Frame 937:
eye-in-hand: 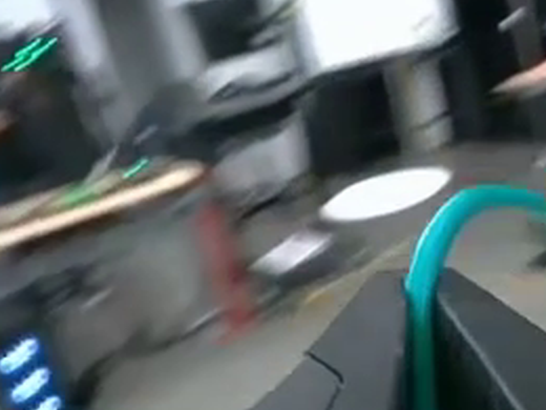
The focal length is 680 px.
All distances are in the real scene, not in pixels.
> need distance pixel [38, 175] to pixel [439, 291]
About 3.74 m.
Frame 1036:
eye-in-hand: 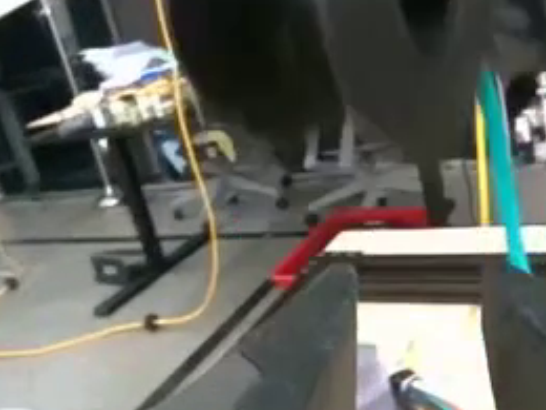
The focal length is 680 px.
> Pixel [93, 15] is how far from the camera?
About 4.15 m.
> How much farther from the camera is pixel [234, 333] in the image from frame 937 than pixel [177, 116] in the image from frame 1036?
0.85 m.
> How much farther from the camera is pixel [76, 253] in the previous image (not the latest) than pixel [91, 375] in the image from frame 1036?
0.58 m.
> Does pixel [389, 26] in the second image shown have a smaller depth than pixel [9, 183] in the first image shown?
Yep.
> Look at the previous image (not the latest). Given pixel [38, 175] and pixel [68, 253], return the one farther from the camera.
Pixel [38, 175].
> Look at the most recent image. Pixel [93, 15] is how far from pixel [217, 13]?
About 4.31 m.
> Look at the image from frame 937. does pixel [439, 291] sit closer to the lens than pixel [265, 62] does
Yep.
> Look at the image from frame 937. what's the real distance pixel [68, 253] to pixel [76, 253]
About 0.04 m.
